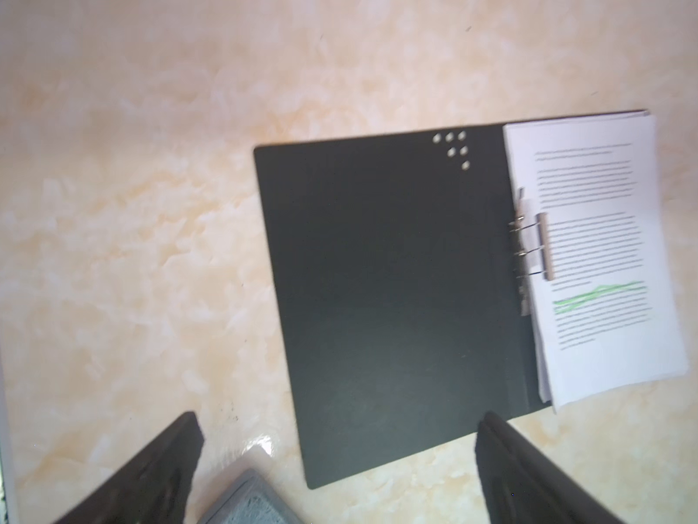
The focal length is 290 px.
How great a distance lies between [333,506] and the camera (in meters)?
0.29

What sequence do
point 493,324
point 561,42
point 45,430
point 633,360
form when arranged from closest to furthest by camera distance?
point 45,430 < point 493,324 < point 561,42 < point 633,360

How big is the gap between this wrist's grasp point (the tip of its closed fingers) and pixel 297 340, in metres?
0.19

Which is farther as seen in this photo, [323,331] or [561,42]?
[561,42]

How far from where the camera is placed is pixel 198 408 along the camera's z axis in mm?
257

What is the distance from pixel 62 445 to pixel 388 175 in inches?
14.21

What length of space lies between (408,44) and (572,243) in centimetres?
28.2

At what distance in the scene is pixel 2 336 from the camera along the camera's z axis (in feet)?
0.72

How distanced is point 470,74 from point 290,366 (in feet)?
1.13

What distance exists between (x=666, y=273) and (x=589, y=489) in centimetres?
27.5

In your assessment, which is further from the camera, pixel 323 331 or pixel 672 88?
pixel 672 88

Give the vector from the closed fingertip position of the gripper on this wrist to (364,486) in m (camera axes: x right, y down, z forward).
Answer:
(0.019, 0.160, 0.201)

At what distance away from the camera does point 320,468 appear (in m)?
0.28

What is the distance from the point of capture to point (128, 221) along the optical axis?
9.54 inches

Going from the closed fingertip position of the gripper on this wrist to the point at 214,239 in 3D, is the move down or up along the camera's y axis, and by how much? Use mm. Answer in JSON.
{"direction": "up", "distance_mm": 69}

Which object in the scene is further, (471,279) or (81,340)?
(471,279)

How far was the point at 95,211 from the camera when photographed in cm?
23.6

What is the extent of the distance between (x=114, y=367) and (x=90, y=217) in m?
0.12

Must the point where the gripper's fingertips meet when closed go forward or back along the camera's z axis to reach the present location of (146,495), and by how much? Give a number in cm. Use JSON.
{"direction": "back", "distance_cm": 2.7}

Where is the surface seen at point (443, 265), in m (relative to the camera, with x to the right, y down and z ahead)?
(0.099, 0.003, 0.314)

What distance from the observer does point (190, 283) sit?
25.5 cm

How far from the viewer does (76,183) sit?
23.3cm

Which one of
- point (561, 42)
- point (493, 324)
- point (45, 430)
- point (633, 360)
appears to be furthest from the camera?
point (633, 360)

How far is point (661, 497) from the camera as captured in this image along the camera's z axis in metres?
0.40

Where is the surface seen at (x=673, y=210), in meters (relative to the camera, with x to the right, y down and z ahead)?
(0.425, -0.063, 0.401)

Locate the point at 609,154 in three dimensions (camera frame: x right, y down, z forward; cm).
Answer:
(31.9, -12.3, 37.1)

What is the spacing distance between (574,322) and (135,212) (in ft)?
1.56
